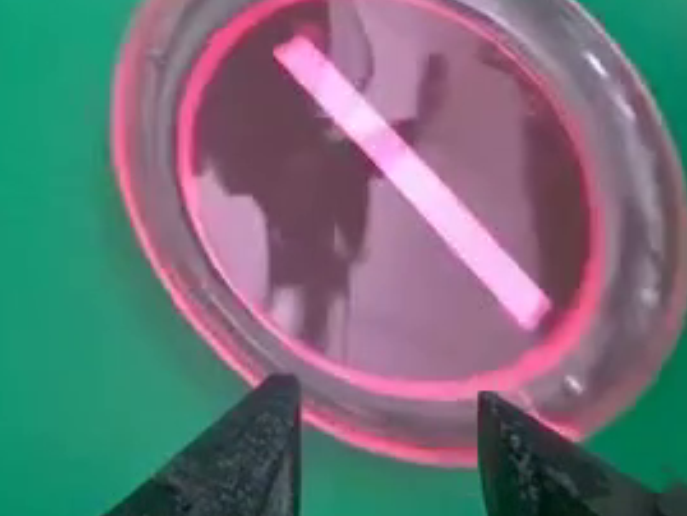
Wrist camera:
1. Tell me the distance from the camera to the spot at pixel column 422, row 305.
8.1 inches
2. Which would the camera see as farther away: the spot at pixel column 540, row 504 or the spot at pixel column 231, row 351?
the spot at pixel column 231, row 351
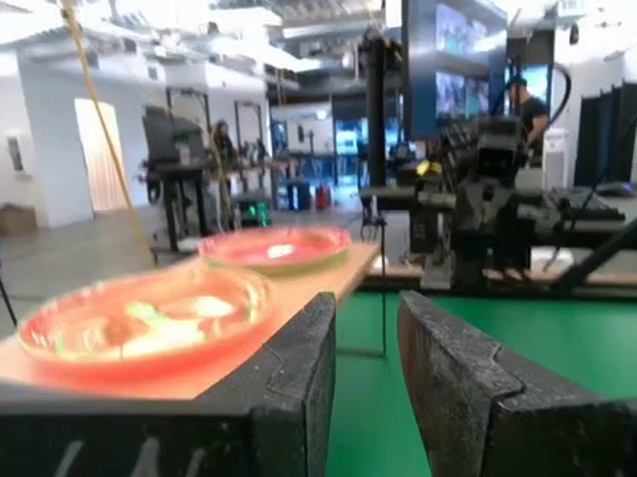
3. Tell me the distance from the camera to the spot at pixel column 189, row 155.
160.5 inches
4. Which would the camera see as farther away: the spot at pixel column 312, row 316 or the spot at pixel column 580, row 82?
the spot at pixel column 580, row 82
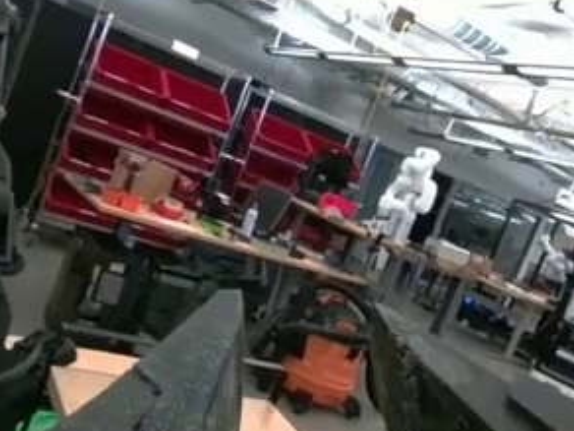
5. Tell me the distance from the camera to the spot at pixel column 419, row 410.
3.3 inches
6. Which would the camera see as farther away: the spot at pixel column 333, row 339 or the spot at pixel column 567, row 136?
the spot at pixel column 567, row 136
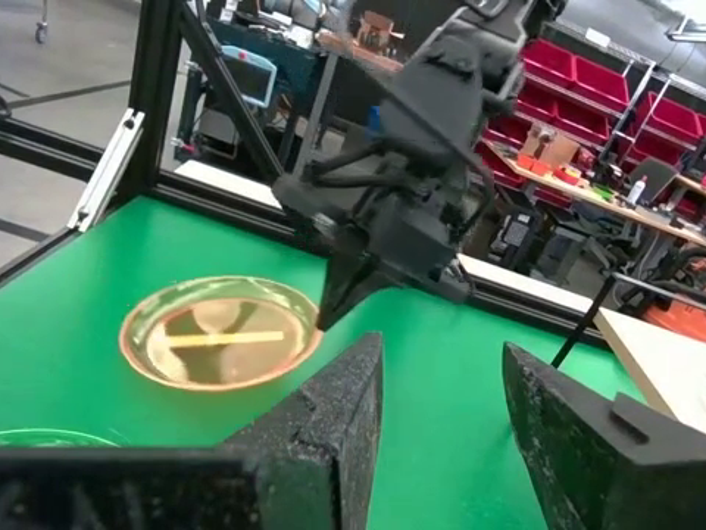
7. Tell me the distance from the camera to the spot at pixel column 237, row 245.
22.9 inches
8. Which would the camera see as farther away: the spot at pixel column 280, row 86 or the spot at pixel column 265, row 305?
the spot at pixel column 280, row 86
